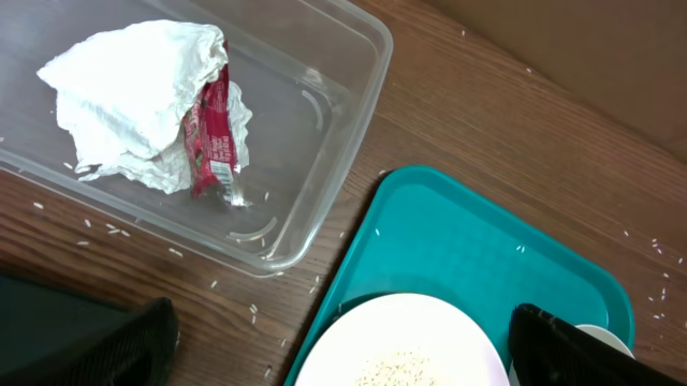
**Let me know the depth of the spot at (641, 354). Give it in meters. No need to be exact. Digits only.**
0.37

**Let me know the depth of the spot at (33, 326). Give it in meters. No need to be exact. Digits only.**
0.23

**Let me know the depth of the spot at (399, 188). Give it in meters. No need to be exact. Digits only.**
0.33

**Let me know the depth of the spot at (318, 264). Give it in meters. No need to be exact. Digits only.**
0.29

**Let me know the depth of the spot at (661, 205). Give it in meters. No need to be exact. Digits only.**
0.43

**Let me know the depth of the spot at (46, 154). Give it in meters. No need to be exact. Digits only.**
0.25

